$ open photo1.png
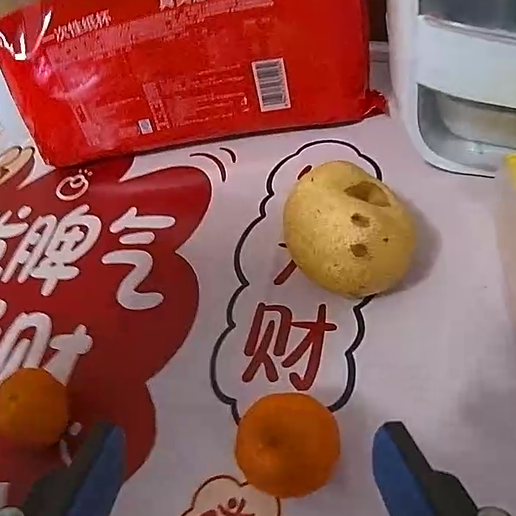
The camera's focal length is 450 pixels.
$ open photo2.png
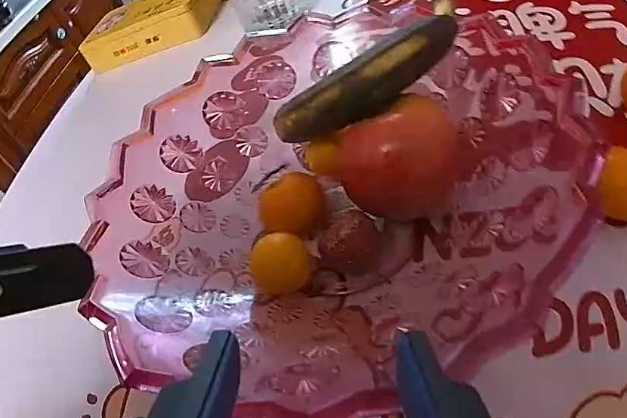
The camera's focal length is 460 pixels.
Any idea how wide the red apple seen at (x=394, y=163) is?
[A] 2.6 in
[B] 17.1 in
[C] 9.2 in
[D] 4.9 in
[A]
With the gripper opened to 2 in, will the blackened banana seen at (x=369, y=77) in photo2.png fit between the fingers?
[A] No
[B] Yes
[B]
